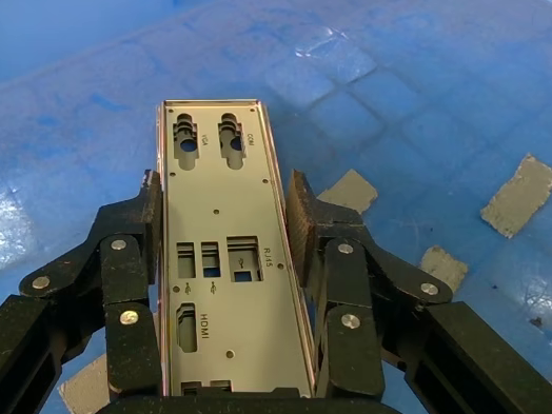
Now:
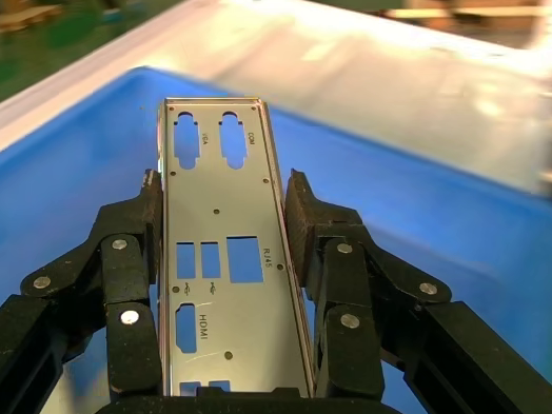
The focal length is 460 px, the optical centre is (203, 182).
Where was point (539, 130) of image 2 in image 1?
out of view
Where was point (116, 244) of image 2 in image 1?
on the gripper
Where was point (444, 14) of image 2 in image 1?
out of view
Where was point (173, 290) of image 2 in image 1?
moved
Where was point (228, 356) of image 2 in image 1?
moved
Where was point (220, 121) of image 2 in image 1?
moved
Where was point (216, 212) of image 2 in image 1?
moved
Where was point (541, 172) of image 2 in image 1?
out of view
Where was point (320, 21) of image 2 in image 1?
out of view
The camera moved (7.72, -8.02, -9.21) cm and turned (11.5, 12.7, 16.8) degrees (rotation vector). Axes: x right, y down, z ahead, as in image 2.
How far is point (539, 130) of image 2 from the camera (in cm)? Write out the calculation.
Match in image 1: out of view, so can't triangulate
Depth ≈ 43.9 cm
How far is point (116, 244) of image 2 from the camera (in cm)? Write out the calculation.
Match in image 1: it moves with the camera, so can't triangulate
Depth ≈ 11.9 cm
